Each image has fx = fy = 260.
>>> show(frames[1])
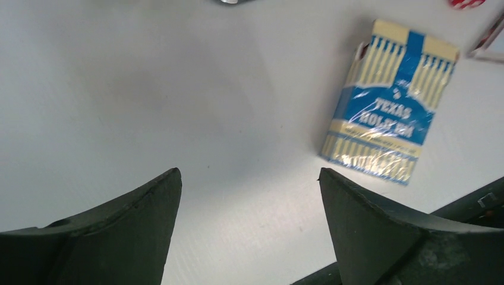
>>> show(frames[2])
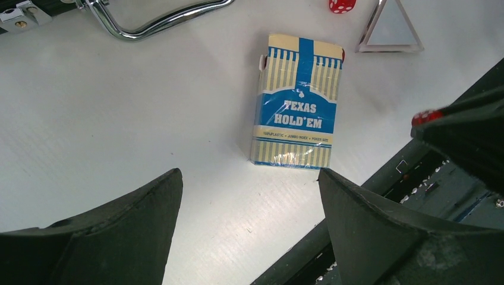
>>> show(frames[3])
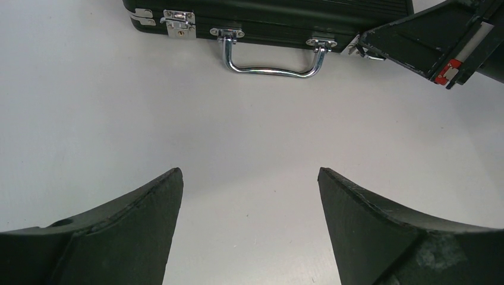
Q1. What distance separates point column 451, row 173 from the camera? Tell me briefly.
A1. Roughly 31.4 centimeters.

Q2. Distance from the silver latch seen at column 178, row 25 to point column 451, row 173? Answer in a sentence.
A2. That's roughly 36.0 centimeters.

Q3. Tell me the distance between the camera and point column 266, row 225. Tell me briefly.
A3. 25.8 centimeters, roughly.

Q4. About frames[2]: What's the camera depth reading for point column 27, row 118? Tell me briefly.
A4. Looks like 19.1 centimeters.

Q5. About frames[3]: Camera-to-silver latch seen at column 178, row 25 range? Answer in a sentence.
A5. The depth is 24.9 centimeters.

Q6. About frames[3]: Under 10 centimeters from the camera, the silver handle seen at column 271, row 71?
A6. No.

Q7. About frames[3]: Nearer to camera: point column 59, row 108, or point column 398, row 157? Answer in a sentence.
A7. Point column 59, row 108 is in front.

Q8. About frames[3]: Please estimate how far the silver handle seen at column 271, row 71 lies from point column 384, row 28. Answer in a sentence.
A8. I'd say 12.0 centimeters.

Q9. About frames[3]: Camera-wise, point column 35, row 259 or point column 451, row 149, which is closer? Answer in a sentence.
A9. That would be point column 35, row 259.

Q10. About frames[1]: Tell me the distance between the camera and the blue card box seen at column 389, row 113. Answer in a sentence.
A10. It's roughly 18.5 centimeters from the lens.

